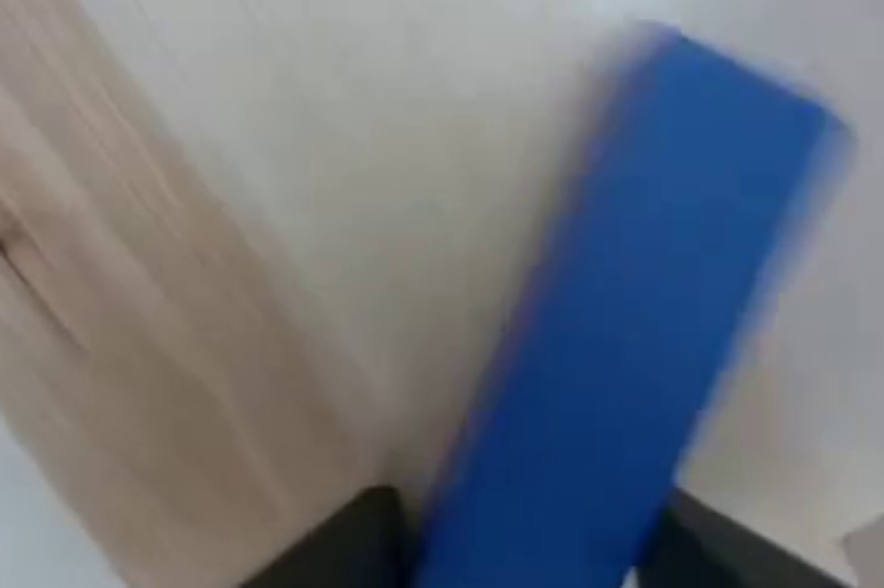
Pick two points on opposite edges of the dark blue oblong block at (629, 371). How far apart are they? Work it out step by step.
Real size ≈ 2.4 cm
Edges: (515, 317), (704, 407)
Apparent size = √((704 − 515)² + (407 − 317)²) = 209 px
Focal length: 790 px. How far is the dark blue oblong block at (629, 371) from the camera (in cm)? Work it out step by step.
Distance from the camera = focal length × real size ÷ apparent size = 790 × 2.4 ÷ 209 = 9.1 cm
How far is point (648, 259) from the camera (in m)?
0.085
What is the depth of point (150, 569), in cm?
10.4
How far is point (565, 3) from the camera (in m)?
0.090
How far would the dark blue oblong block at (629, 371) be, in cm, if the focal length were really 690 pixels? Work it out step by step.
Distance from the camera = focal length × real size ÷ apparent size = 690 × 2.4 ÷ 209 = 7.9 cm
